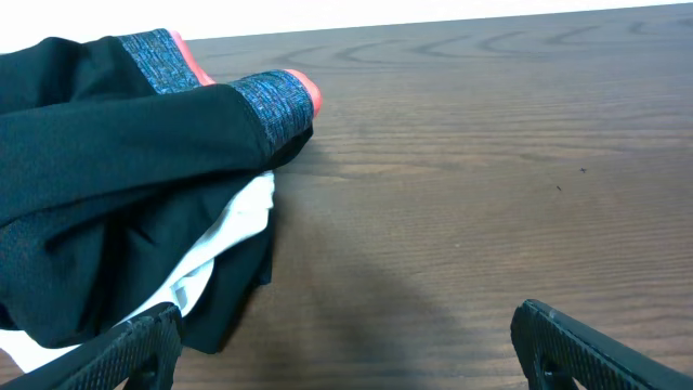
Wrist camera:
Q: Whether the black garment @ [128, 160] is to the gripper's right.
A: No.
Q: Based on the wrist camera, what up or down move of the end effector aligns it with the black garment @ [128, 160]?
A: Up by 2.0 centimeters.
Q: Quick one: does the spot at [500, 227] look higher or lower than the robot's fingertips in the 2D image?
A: Higher.
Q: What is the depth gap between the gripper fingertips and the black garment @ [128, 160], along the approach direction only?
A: 6.8 centimeters.
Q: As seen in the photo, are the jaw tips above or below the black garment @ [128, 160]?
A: Below.
